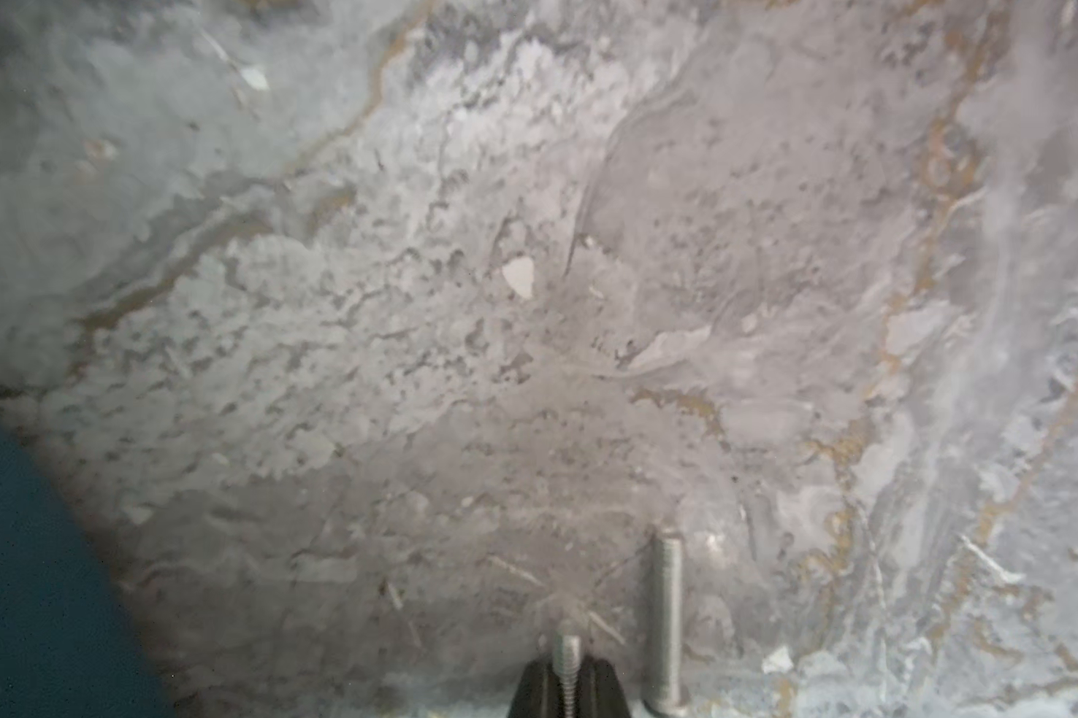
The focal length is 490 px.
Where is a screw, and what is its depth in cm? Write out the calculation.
Pixel: (666, 697)
Endpoints: (666, 531), (666, 717)
Size in pixels = 717 - 531 = 186 px
Physical size ≈ 3.8 cm
Distance from the camera = focal length * physical size / size in pixels = 490 * 3.8 / 186 = 10.0 cm
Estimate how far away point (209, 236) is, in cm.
7.7
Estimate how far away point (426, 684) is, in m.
0.096
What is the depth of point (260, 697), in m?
0.095
